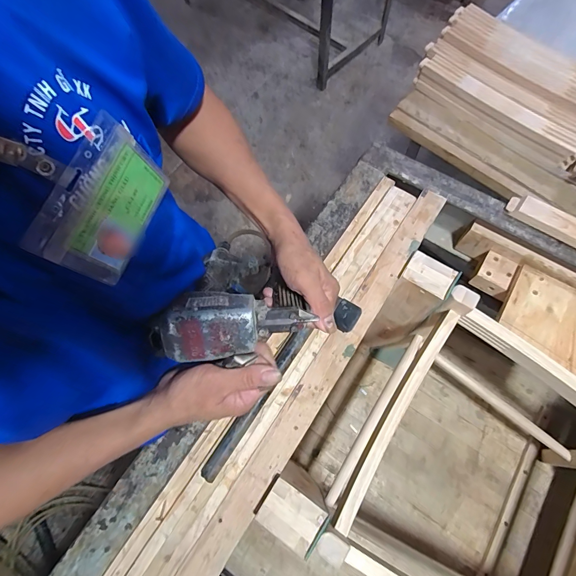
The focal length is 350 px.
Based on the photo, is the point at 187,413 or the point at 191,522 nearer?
the point at 187,413

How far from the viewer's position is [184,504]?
1.620 feet

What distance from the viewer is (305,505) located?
0.470m

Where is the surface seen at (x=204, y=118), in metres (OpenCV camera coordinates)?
(-0.099, -0.200, 0.411)

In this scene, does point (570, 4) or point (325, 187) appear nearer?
point (570, 4)

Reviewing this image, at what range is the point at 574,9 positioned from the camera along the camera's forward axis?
964 mm

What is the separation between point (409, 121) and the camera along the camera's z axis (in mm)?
832

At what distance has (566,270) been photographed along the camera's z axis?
0.642 metres

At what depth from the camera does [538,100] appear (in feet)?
2.458

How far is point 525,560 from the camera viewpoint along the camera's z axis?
0.792 metres

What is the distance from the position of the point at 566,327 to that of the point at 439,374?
405 millimetres

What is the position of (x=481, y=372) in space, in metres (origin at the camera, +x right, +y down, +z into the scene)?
(0.541, 0.237, 0.974)

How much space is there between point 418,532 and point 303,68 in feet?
7.170

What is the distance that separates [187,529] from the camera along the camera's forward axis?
48.2 centimetres

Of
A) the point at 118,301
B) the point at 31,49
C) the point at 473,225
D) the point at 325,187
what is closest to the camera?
the point at 31,49

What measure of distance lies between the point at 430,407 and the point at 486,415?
14.3 cm

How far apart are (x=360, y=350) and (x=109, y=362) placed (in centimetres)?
77.2

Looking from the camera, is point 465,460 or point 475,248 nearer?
point 475,248

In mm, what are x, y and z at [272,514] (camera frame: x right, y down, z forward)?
(-21, 305, 467)

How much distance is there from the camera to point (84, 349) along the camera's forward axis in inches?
11.36

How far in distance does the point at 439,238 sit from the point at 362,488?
0.534 meters

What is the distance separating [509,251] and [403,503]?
2.114ft

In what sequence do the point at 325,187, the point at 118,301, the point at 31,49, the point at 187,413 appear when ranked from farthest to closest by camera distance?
1. the point at 325,187
2. the point at 187,413
3. the point at 118,301
4. the point at 31,49
